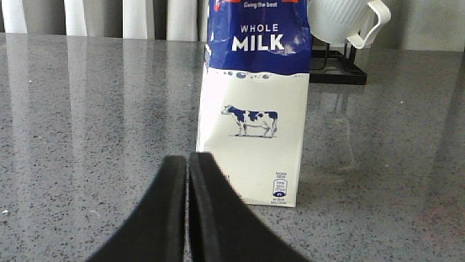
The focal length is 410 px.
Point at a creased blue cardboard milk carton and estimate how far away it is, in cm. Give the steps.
Pixel: (256, 72)
Edges: (206, 59), (309, 67)
Apparent size = sqrt((309 - 206)**2 + (67 - 59)**2) = 103 px
Actual size ~ 6.8 cm
Depth = focal length * actual size / apparent size = 410 * 6.8 / 103 = 27.1 cm
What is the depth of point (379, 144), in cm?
41.5
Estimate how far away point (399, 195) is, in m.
0.334
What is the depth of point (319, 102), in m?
0.514
